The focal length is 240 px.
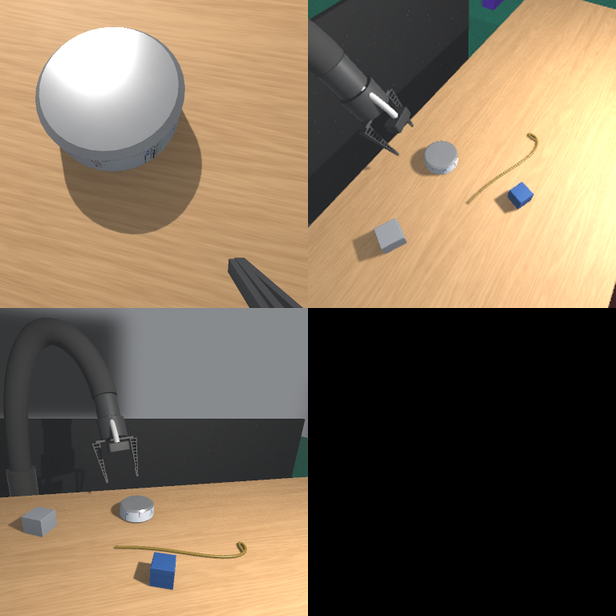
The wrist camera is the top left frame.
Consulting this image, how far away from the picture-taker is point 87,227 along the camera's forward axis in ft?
0.456

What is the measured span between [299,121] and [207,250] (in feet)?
0.334

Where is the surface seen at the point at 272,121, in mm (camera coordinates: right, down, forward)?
(76, -21, 162)

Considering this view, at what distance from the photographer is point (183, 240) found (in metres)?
0.139

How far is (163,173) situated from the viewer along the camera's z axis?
0.150 m

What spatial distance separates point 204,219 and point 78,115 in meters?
0.094

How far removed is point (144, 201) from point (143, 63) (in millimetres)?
81

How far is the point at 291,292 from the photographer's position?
134mm

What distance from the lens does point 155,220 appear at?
0.142m

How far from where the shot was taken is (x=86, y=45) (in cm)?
13.4

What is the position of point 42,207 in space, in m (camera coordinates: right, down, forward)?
(-0.071, 0.034, 0.141)

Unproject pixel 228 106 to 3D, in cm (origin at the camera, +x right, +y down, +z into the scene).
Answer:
(4.9, -3.2, 16.4)

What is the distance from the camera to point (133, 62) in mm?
131

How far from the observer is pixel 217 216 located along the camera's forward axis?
0.471ft

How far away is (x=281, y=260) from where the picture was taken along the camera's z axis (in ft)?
0.453

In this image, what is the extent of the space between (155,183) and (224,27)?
0.129 meters
